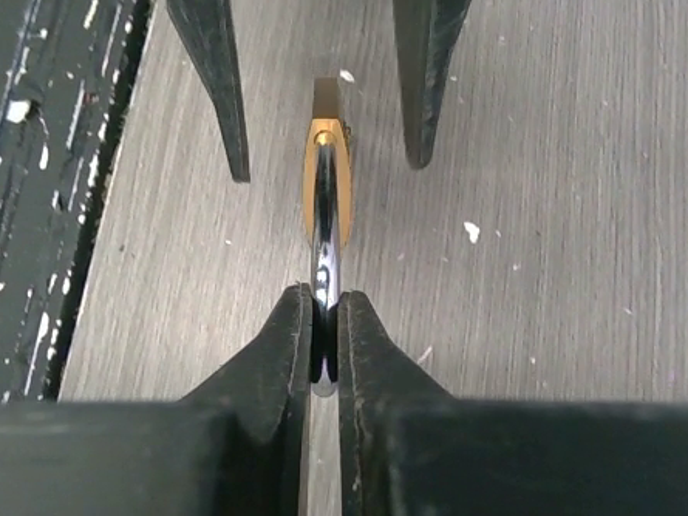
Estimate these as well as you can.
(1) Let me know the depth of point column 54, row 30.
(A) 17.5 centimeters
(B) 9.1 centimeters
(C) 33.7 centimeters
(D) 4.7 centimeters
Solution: C
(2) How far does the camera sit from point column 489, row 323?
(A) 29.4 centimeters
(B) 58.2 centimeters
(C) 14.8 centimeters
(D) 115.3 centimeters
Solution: A
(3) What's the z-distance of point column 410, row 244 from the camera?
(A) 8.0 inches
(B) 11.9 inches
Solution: B
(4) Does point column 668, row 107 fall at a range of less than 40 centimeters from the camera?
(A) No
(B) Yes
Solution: B
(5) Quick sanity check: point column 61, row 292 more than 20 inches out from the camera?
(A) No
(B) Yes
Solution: A
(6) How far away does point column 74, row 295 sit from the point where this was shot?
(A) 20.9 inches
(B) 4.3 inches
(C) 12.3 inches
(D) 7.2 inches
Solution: C
